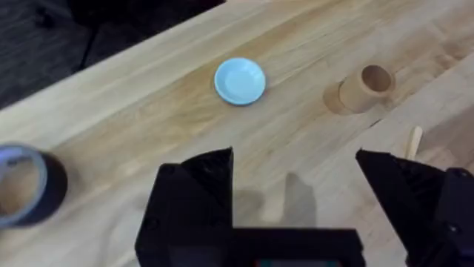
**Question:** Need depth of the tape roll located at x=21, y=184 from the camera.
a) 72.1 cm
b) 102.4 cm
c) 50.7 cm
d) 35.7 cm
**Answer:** d

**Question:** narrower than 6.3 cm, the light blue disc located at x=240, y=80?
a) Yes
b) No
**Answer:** b

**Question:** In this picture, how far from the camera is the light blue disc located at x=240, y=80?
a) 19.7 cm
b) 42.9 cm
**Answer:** b

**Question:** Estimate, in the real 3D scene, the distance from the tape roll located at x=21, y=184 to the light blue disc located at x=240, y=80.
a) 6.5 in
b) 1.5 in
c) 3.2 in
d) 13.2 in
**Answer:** d

